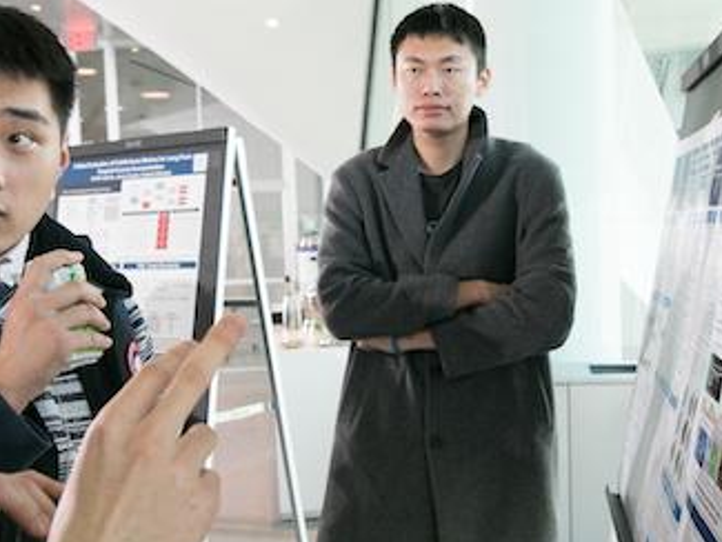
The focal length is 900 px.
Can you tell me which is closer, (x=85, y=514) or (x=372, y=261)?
(x=85, y=514)

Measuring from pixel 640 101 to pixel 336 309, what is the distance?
192 centimetres

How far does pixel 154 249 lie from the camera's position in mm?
2662

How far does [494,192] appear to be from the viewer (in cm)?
201

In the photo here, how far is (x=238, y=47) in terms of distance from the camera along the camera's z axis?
19.8 ft

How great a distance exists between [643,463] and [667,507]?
326 mm

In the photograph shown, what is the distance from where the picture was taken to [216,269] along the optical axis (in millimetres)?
2574

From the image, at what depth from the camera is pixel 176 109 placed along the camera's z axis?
1065 centimetres

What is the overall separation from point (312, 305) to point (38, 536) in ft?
13.5

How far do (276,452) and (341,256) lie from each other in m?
2.95

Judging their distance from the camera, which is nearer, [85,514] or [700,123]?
[85,514]

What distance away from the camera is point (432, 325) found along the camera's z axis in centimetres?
192

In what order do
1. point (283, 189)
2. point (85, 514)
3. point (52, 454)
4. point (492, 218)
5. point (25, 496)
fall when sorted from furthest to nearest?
point (283, 189), point (492, 218), point (52, 454), point (25, 496), point (85, 514)

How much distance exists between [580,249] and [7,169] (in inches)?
99.6

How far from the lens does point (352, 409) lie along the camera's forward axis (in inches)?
80.0

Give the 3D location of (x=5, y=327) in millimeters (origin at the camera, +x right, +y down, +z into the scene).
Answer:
(-463, 72, 1212)

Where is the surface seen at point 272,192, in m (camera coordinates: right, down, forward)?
(-0.95, -0.87, 9.82)

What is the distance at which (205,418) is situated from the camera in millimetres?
2453

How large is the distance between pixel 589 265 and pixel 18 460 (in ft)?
8.81

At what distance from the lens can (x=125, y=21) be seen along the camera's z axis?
603 centimetres

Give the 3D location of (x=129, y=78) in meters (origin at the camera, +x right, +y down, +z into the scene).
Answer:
(-2.64, -2.21, 10.39)

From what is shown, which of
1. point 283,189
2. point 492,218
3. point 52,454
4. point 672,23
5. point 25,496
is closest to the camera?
point 25,496

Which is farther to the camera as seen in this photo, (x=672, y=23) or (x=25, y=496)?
(x=672, y=23)
